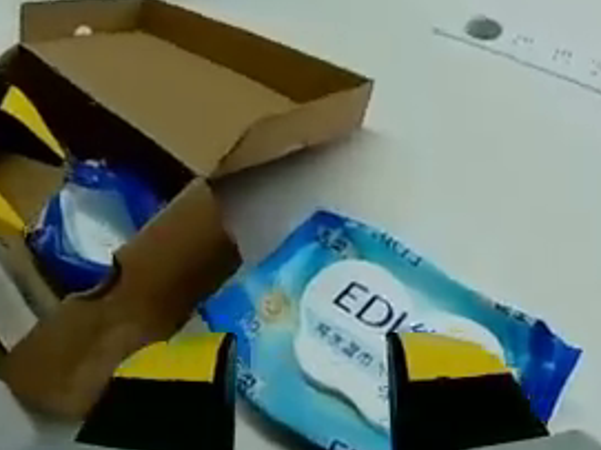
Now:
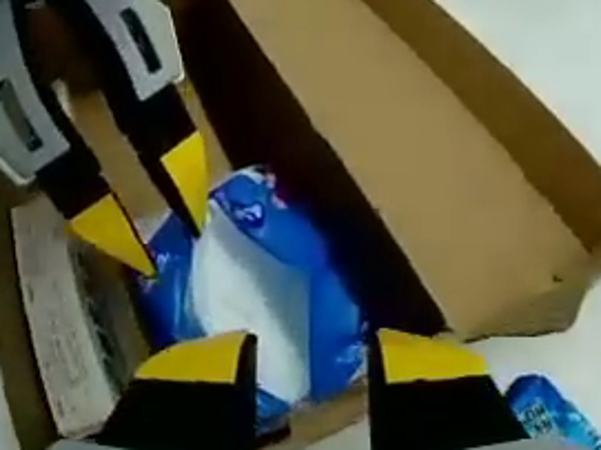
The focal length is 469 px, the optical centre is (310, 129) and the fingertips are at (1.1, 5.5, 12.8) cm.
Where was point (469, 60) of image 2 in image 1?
[233, 43]
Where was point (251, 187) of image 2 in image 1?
[91, 169]
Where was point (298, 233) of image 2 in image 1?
[121, 180]
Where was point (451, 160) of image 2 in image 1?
[218, 105]
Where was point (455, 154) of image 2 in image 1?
[223, 101]
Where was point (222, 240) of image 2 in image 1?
[81, 203]
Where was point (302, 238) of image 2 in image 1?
[124, 181]
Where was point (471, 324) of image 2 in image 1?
[212, 168]
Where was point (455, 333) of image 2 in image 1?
[203, 177]
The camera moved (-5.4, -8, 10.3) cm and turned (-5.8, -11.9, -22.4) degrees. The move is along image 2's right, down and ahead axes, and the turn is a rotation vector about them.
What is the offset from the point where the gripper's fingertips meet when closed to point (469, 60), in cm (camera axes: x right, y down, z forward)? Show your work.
Same point in image 1: (233, 43)
Lens distortion: too large to triangulate
Depth ≈ 30.8 cm
Right of the camera ≈ 10.9 cm
Down from the camera ≈ -4.7 cm
From the fingertips = (right, down, depth) − fingertips = (10.9, -4.7, 30.8) − (1.1, 5.5, 12.8) = (9.8, -10.2, 18.0) cm
Is that point where the fingertips would close? no
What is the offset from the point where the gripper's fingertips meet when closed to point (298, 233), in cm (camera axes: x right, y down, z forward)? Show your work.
Same point in image 1: (121, 180)
Lens distortion: noticeable, but triangulation still works here
Corrected for the turn = (121, 180) rotated by (5.8, 11.9, 22.4) degrees = (229, 79)
Shift in y = 79 − 233 = -154 px
Pixels from centre = 79 − 129 = -50 px
Depth = (focal length × move down − pixels from centre × move ahead) ÷ shift = (469 × (-8) − (-50) × 10.3) ÷ (-154) = (-3752 − (-515)) ÷ (-154) = -3237 ÷ (-154) = 21.0 cm
Right of the camera ≈ -0.6 cm
Down from the camera ≈ 4.8 cm
From the fingertips = (right, down, depth) − fingertips = (-0.6, 4.8, 21.0) − (1.1, 5.5, 12.8) = (-1.7, -0.7, 8.2) cm
Is that point where the fingertips would close? no
